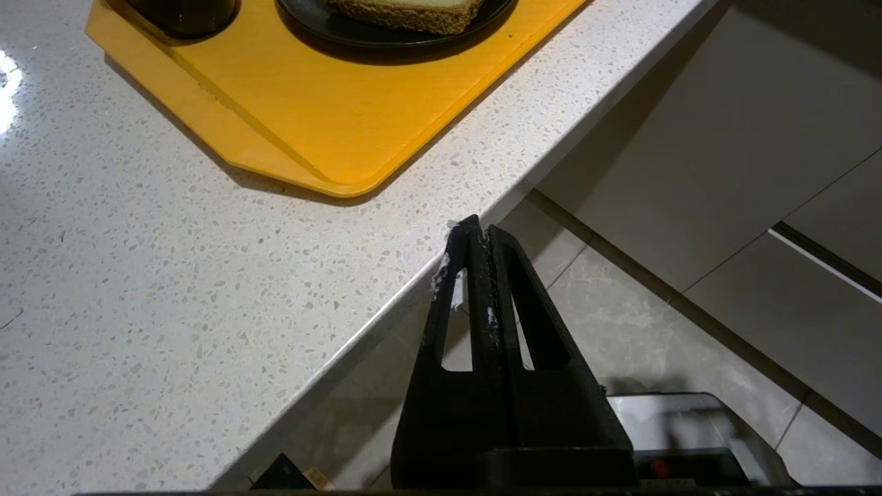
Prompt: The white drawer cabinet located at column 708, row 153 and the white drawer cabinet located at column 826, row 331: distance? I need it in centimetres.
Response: About 40.5 cm.

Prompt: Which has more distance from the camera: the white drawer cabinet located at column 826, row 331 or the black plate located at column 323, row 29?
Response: Farther: the white drawer cabinet

